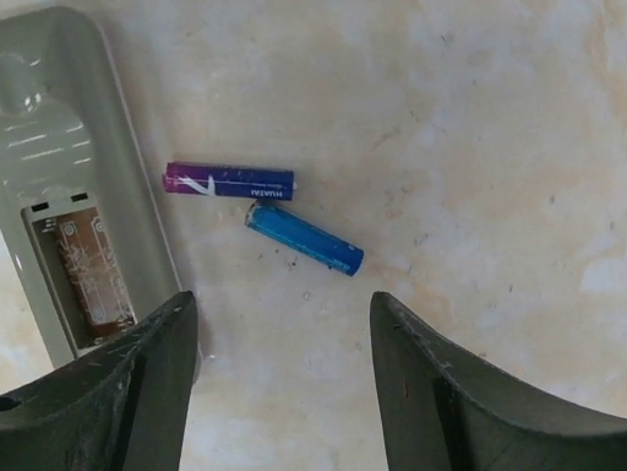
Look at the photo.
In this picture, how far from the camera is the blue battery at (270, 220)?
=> Depth: 17.9 centimetres.
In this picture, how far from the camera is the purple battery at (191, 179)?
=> Depth: 17.4 centimetres.
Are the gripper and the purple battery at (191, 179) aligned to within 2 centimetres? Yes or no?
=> no
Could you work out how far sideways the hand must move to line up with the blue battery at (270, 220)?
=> Something like 0.5 centimetres to the left.
